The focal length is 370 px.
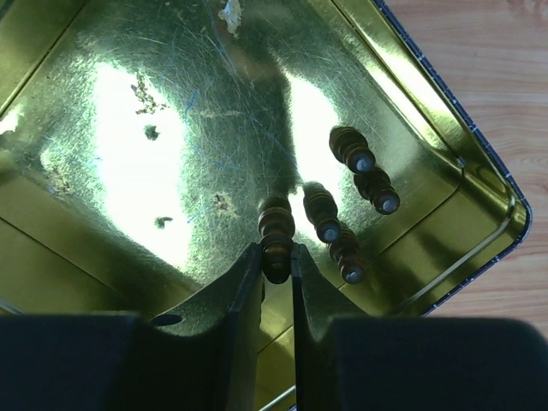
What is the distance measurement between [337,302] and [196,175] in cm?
10.4

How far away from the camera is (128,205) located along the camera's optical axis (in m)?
0.174

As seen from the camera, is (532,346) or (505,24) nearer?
(532,346)

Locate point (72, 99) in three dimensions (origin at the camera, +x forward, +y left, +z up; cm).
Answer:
(15.3, 8.2, 4.3)

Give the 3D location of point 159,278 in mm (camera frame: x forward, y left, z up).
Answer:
(192, 58, -38)

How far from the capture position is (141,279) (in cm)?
19.2

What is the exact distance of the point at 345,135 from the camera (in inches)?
6.18

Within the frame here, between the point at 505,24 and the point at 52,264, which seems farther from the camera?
the point at 52,264

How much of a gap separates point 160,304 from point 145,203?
0.059m

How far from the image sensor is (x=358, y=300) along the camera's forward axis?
0.606ft

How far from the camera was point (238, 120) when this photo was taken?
0.524 feet

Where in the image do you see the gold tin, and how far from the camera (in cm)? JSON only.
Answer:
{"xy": [104, 128], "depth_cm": 15.9}

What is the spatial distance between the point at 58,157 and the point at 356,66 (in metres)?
0.134

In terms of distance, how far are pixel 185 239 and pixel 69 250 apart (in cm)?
5.6

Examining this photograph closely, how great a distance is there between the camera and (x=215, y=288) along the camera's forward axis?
97mm

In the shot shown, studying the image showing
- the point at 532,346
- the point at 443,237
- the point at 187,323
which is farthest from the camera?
the point at 443,237

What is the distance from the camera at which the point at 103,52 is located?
0.479ft

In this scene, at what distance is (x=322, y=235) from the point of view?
0.504 feet
